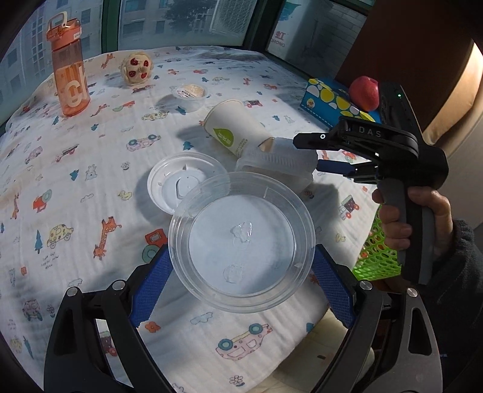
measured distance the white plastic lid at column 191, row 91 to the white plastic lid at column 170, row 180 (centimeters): 18.9
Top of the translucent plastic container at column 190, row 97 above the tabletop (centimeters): 3.4
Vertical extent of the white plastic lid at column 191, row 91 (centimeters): 3.4
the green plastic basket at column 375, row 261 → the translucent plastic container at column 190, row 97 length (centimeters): 50.1
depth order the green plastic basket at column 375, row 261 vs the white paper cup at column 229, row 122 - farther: green plastic basket
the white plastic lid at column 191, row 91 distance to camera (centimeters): 29.5
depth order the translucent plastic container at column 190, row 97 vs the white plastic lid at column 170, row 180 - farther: translucent plastic container
